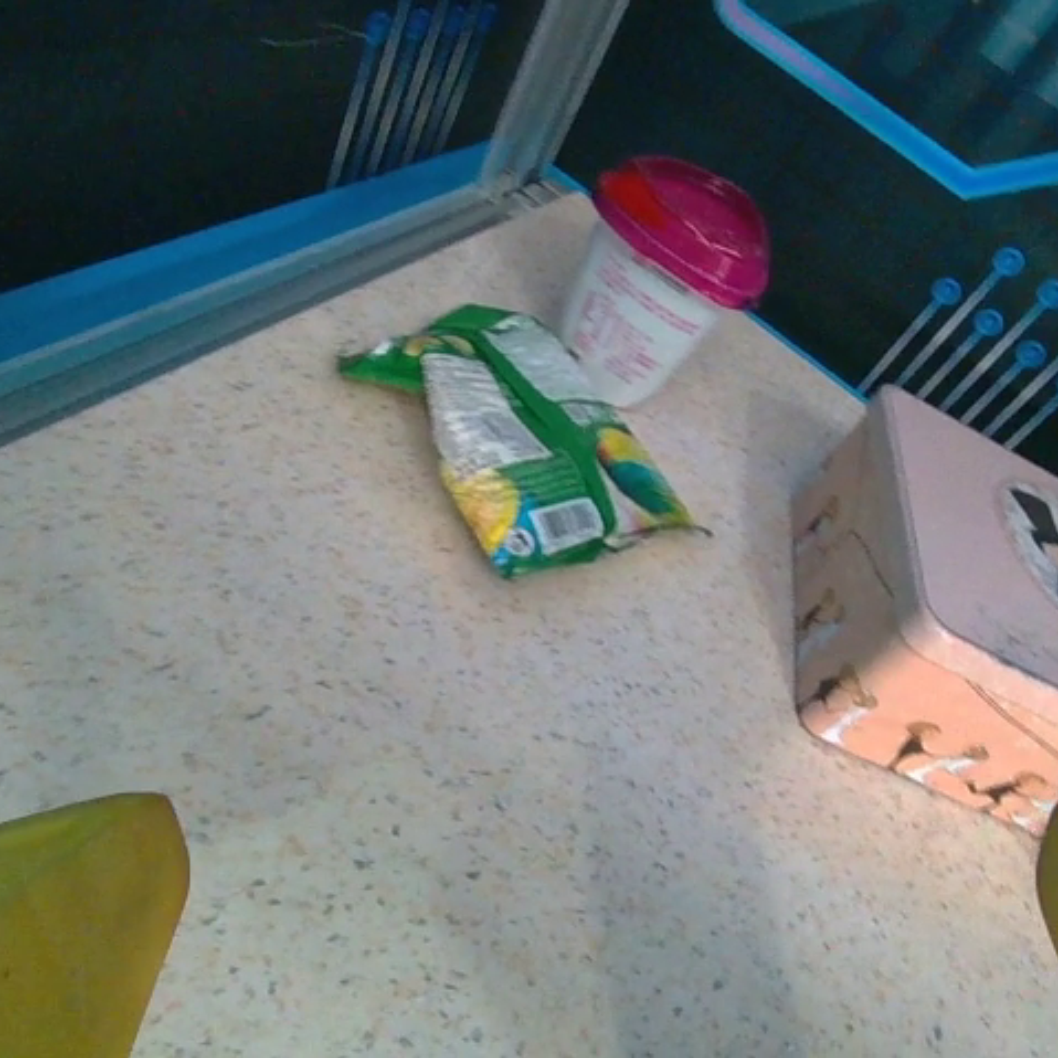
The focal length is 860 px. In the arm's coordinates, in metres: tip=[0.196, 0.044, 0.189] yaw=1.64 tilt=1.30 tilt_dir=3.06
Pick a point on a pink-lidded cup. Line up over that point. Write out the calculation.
Pink-lidded cup: pixel (676, 255)
Spot straight below the gripper: below the picture
Error right in the picture ≈ 0.077 m
Error up in the picture ≈ 0.332 m
Picture right, in the arm's axes = (cos(yaw), sin(yaw)) = (cos(1.64), sin(1.64)) = (-0.069, 0.998)
Picture up, in the arm's axes = (-sin(yaw), cos(yaw)) = (-0.998, -0.069)
Move = error right × picture right + error up × picture up = 0.077 × (-0.069, 0.998) + 0.332 × (-0.998, -0.069) = (-0.337, 0.054) m
Target = tip + move = (0.196, 0.044) + (-0.337, 0.054) = (-0.141, 0.098) m
Distance to move = √((-0.337)² + 0.054²) = 0.341 m
Lined up before moving (within 0.02 m)? 0.341 ≥ 0.02, so no
